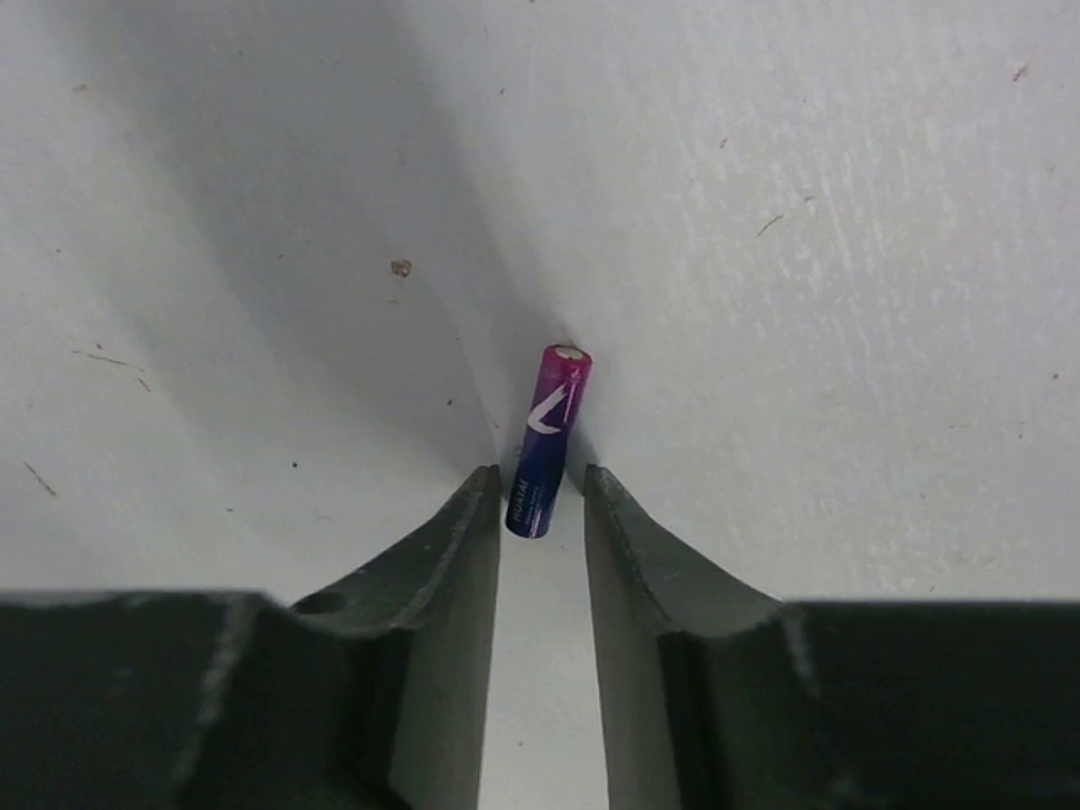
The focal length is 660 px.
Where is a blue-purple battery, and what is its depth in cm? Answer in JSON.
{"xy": [564, 367], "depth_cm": 13.5}
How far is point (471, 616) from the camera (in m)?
0.10
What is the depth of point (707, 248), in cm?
13.1
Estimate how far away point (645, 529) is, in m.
0.10
